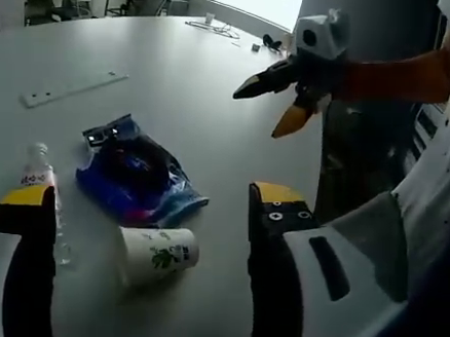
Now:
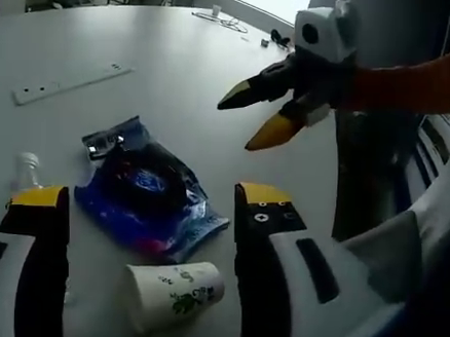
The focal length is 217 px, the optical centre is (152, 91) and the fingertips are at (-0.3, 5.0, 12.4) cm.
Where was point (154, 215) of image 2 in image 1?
[141, 190]
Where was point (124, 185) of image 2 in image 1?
[117, 167]
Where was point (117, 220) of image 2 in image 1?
[111, 194]
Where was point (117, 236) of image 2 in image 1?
[111, 207]
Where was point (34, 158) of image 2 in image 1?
[44, 147]
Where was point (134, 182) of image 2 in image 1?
[125, 165]
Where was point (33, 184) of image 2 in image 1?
[44, 165]
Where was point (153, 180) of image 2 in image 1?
[141, 164]
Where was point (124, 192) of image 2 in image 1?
[117, 172]
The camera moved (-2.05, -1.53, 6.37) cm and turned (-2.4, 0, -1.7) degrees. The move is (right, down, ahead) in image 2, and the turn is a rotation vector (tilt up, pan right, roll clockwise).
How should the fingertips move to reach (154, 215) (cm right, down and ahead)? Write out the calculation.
Match in image 1: (141, 190)
Lens distortion: too large to triangulate
Depth by eye ≈ 20.6 cm
Right of the camera ≈ 0.2 cm
Down from the camera ≈ 13.2 cm
From the fingertips = (right, down, depth) - fingertips = (0.2, 13.2, 20.6) - (-0.3, 5.0, 12.4) = (0.5, 8.2, 8.2) cm
Between the fingers? no
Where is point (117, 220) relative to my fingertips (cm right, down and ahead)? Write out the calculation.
Match in image 1: (111, 194)
Lens distortion: too large to triangulate
Depth by eye ≈ 20.0 cm
Right of the camera ≈ -3.7 cm
Down from the camera ≈ 13.7 cm
From the fingertips = (right, down, depth) - fingertips = (-3.7, 13.7, 20.0) - (-0.3, 5.0, 12.4) = (-3.4, 8.7, 7.6) cm
Between the fingers? no
